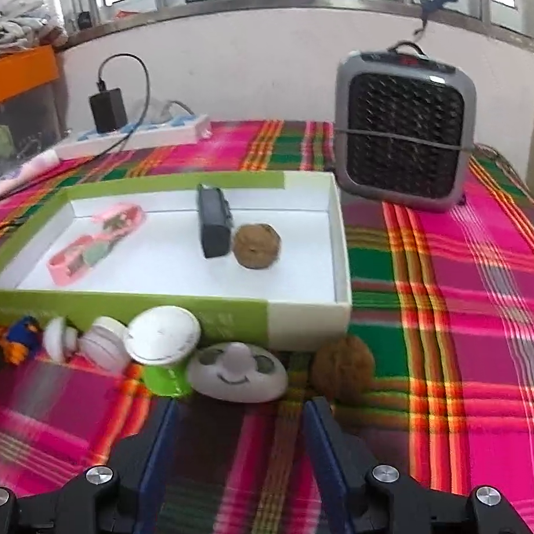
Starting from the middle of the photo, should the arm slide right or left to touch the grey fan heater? right
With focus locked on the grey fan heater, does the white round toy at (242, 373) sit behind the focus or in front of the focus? in front of the focus
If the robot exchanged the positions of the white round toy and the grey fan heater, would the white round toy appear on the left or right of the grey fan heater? right
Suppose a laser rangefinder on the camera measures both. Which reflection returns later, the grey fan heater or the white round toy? the grey fan heater
